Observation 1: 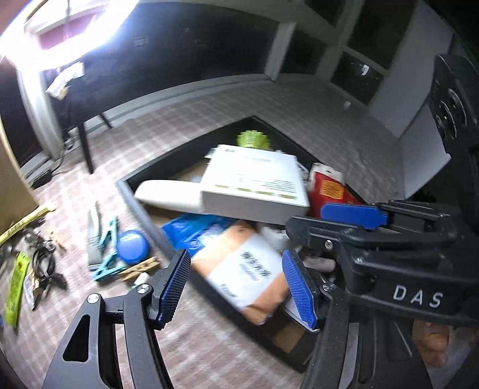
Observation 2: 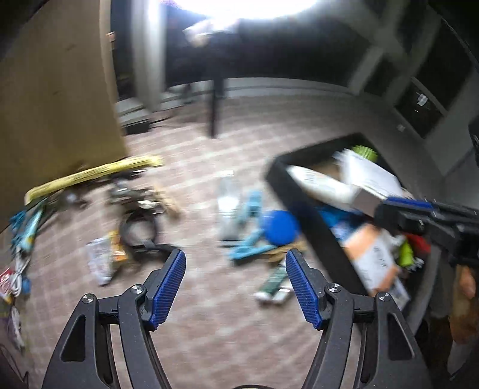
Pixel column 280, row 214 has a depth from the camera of 25.0cm.
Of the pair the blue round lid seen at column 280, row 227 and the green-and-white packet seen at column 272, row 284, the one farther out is the blue round lid.
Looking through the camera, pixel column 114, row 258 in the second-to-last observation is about 20.7cm away.
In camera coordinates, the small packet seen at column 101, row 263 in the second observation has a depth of 17.4cm.
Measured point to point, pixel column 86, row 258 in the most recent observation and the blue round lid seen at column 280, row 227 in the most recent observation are 26.5cm apart.
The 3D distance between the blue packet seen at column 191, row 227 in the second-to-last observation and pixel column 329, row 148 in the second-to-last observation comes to 46.2cm.
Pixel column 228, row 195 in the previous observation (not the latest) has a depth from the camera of 19.8cm.
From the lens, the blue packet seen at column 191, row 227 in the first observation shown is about 23.9cm away.
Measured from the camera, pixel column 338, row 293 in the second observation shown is 6.7cm away.
